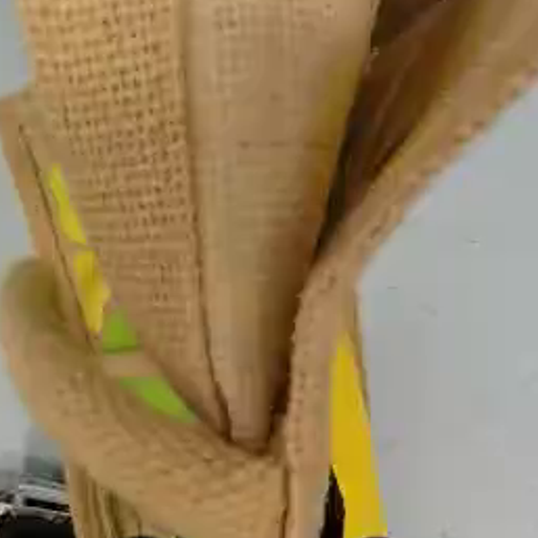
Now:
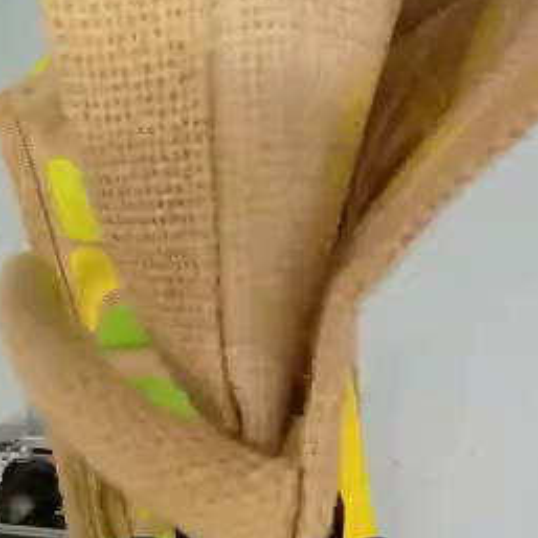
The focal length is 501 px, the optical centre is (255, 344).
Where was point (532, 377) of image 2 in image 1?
out of view
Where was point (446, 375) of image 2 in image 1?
[516, 443]
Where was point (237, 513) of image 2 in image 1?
moved
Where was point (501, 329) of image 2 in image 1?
out of view
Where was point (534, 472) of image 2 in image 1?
out of view
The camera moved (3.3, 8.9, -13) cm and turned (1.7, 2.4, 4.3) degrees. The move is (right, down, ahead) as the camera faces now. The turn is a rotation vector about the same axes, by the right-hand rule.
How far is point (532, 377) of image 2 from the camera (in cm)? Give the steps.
Same point in image 1: out of view, so can't triangulate
Depth ≈ 92.3 cm
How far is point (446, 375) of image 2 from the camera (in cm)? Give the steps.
Same point in image 1: (516, 443)
Lens distortion: small
With the camera's turn undone = (516, 443) rotated by (-1.7, -2.4, -4.3) degrees = (498, 437)
Disparity in y = 437 − 375 = 62 px
Pixels from centre = 437 − 344 = 93 px
Depth = (focal length × move down − pixels from centre × move ahead) ÷ disparity = (501 × 8.9 − 93 × (-13)) ÷ 62 = (4458.9 − (-1209)) ÷ 62 = 5667.9 ÷ 62 = 91.4 cm
